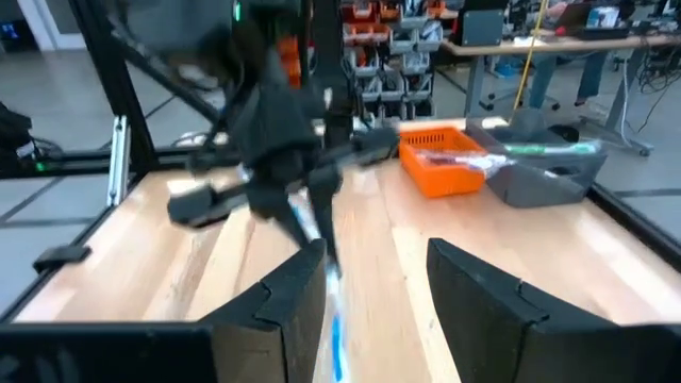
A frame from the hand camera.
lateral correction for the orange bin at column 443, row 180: right
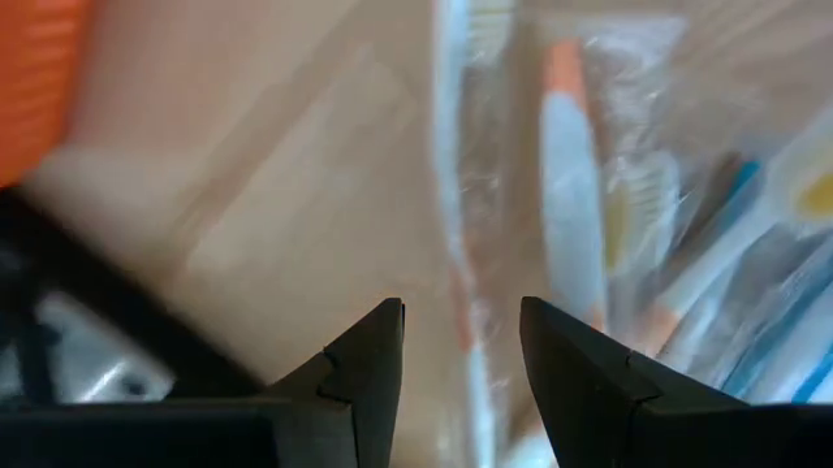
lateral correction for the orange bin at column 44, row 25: left
